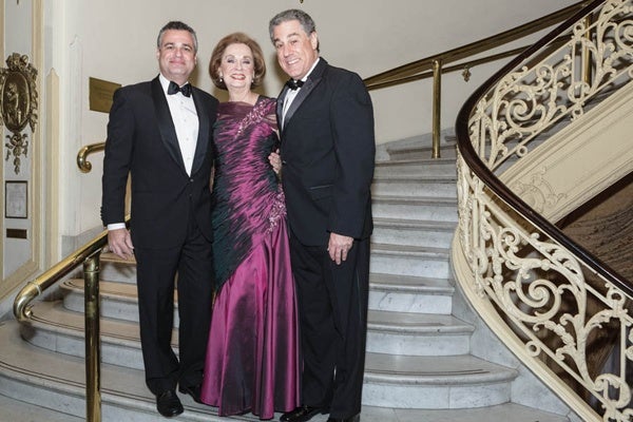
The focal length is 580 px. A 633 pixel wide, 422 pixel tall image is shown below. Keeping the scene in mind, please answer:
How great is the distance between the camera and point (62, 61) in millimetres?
3838

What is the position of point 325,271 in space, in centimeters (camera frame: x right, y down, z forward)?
(3, 23, 219)

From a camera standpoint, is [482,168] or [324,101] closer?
[324,101]

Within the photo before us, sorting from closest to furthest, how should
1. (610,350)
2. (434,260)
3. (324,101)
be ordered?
(324,101) → (434,260) → (610,350)

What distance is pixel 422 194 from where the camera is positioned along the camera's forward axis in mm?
4094

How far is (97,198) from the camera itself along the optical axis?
4.09 meters

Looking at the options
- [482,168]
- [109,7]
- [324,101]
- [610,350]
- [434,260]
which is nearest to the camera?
[324,101]

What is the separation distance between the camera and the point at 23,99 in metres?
3.94

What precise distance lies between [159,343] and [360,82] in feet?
4.32

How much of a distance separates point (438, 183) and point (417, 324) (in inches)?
56.9

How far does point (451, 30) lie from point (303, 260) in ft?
13.6

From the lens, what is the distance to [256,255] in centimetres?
231

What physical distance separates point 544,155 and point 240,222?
2.16m

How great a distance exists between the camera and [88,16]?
390 centimetres

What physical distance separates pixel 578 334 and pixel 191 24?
3.62 metres

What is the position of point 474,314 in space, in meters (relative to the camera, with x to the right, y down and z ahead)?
(0.78, 0.52, 2.86)

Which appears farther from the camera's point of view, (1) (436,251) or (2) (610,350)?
(2) (610,350)

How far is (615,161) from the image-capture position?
3.48 m

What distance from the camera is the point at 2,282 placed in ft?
13.6

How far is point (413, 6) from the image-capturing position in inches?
217

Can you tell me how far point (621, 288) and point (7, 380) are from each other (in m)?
2.88

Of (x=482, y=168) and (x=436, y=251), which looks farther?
(x=436, y=251)

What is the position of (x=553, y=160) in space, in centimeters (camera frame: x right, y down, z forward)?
(146, -31, 356)
